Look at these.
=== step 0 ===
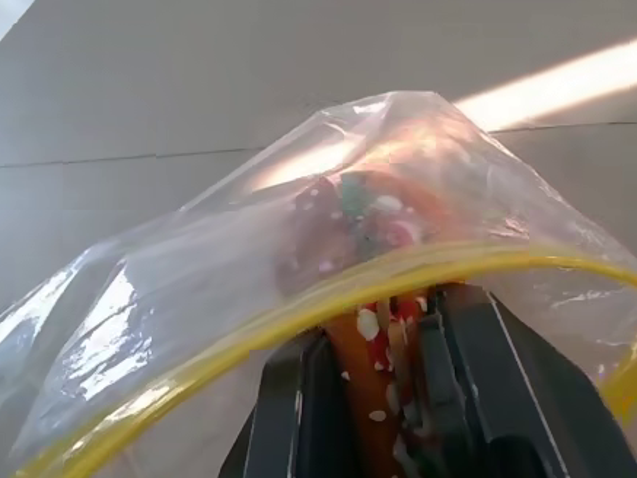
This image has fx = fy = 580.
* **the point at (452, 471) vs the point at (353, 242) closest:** point at (452, 471)
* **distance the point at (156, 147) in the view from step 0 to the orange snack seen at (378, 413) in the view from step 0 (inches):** 13
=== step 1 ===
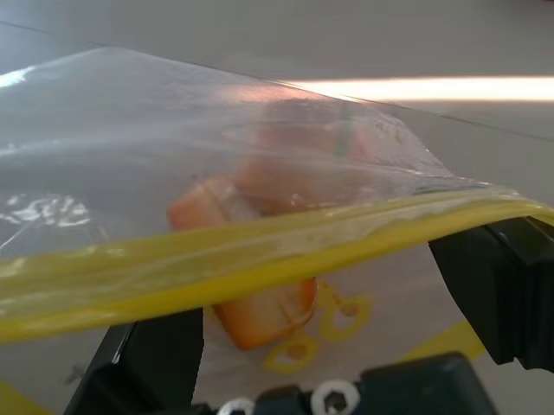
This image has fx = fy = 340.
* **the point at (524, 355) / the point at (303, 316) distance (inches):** 3
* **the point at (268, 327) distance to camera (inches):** 5
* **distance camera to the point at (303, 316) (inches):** 5
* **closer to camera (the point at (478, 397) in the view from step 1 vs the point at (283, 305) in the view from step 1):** point at (478, 397) in the view from step 1
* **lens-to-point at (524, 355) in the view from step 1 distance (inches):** 3
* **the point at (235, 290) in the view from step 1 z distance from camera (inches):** 3
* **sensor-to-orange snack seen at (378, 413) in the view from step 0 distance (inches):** 3
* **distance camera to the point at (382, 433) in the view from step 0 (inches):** 3
